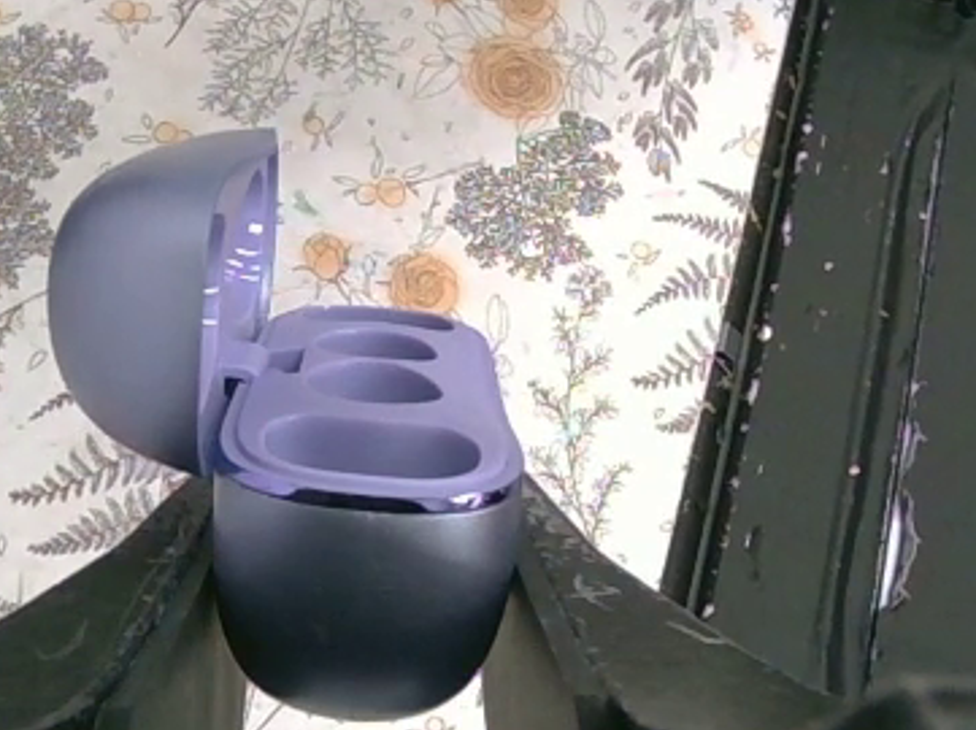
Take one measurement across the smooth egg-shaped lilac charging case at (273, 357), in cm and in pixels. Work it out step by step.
Physical span ~ 6.2 cm
Opposite edges: (147, 153), (471, 677)
Span in the image = sqrt((471 - 147)**2 + (677 - 153)**2) = 616 px
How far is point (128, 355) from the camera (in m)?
0.113
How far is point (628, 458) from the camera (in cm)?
43.2
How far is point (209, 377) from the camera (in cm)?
11.4
